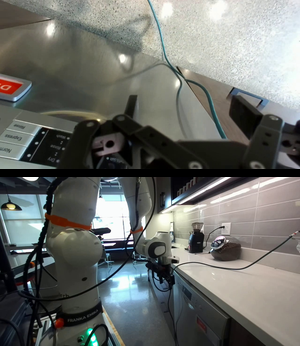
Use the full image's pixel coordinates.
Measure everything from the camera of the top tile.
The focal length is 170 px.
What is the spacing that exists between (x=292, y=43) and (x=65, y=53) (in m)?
1.171

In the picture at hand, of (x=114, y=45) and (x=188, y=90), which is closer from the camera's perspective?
(x=188, y=90)

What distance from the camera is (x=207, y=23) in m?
0.890

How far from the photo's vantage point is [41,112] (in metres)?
0.249

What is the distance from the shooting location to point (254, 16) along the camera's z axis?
2.944 feet

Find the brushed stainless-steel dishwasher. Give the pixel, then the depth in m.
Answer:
(89, 75), 0.424 m

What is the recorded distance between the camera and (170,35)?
90.3 centimetres

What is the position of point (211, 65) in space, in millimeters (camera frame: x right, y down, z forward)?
(350, -112, 994)

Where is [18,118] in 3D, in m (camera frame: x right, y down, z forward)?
(-0.158, 0.040, 0.206)

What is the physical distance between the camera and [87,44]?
2.127 feet

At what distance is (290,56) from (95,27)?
1.113m

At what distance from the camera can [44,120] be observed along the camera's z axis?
0.218 m

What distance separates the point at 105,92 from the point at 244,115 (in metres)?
0.299

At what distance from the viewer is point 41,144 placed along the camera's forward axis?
0.633 ft

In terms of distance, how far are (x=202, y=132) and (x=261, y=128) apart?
11.95 inches

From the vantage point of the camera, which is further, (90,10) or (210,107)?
(90,10)

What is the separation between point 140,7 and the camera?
2.738 feet
